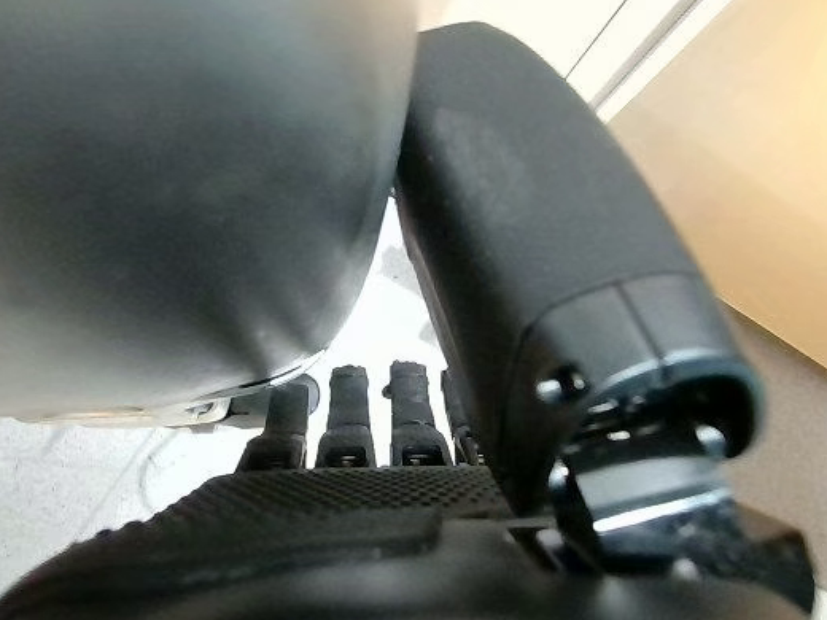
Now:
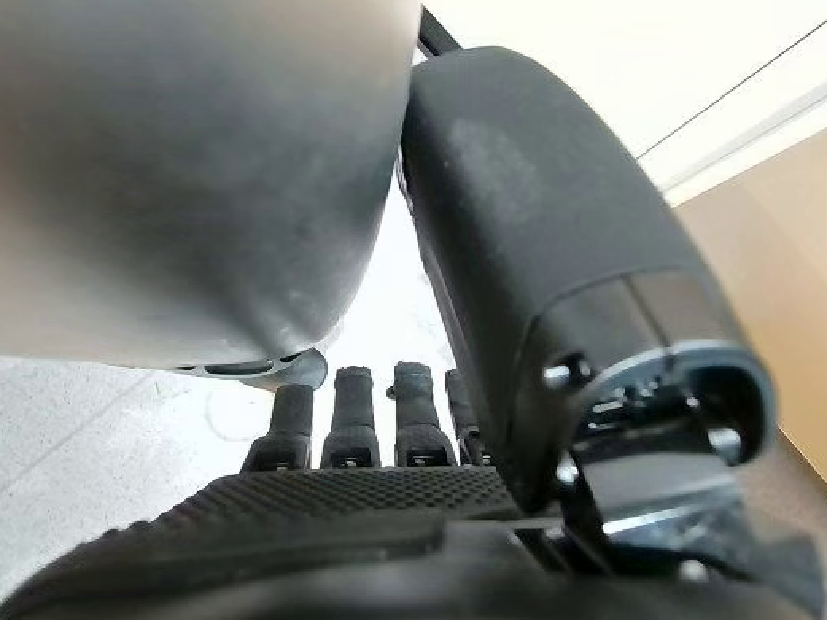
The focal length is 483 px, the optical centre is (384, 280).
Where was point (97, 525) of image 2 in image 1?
hidden
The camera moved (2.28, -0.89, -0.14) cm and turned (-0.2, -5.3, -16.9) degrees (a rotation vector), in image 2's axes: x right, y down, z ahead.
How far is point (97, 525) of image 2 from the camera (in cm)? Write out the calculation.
Match in image 1: hidden, so can't triangulate
Estimated depth ≈ 60.3 cm
